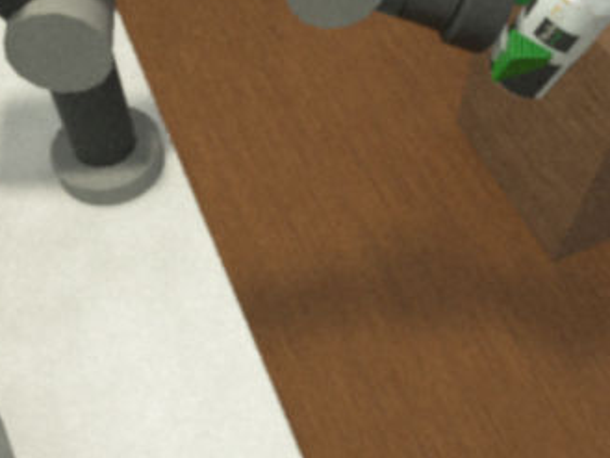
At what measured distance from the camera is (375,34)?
183.9cm

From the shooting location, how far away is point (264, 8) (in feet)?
6.21

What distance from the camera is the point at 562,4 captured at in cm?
65.4

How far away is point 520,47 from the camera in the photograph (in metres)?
0.67

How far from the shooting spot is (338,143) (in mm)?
1653
